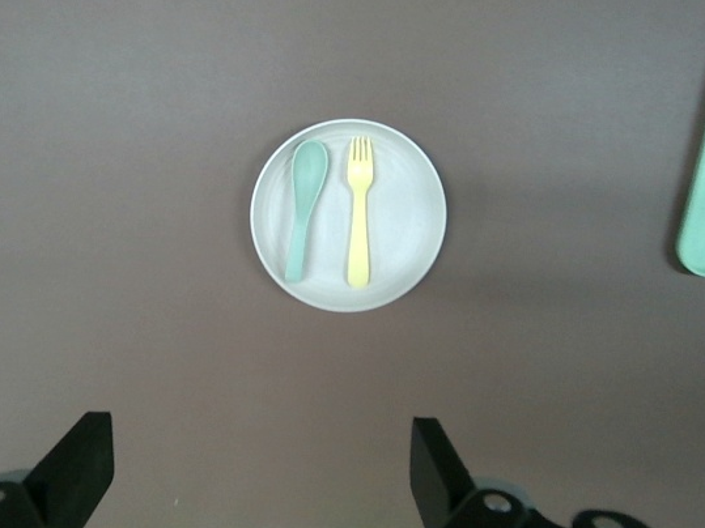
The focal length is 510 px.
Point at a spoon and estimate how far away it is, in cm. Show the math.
Pixel: (309, 170)
Endpoints: (304, 263), (311, 140)
Apparent span = sqrt((311 - 304)**2 + (263 - 140)**2) = 123 px
Physical span ~ 13.1 cm
Depth = focal length * physical span / apparent span = 510 * 13.1 / 123 = 54.3 cm
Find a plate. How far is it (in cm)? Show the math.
Pixel: (404, 209)
Endpoints: (250, 215), (445, 215)
Apparent span = 445 - 250 = 195 px
Physical span ~ 20.2 cm
Depth = focal length * physical span / apparent span = 510 * 20.2 / 195 = 52.8 cm
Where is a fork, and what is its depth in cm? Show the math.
Pixel: (361, 169)
Endpoints: (359, 137), (359, 286)
Apparent span = 286 - 137 = 149 px
Physical span ~ 15.7 cm
Depth = focal length * physical span / apparent span = 510 * 15.7 / 149 = 53.7 cm
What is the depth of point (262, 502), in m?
0.633
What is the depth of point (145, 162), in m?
0.539
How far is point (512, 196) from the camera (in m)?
0.529
